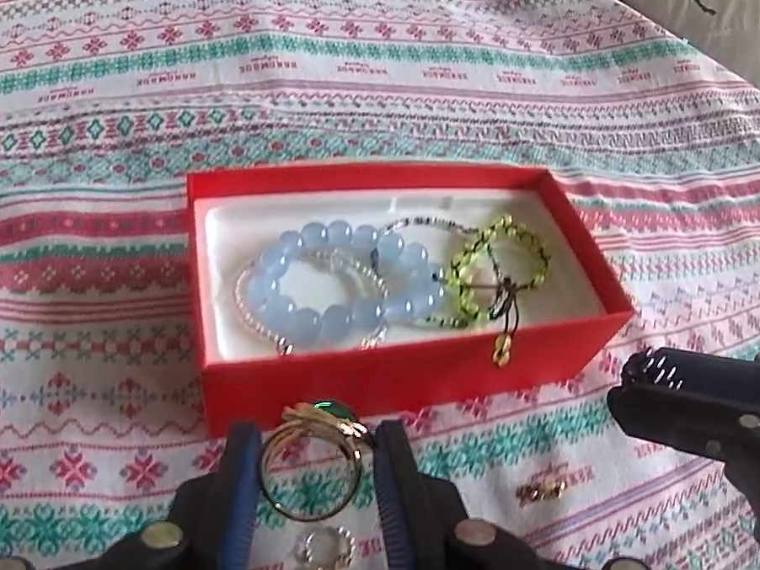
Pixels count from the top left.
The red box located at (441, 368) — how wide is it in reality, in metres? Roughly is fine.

0.11 metres

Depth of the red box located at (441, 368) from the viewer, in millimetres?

192 millimetres

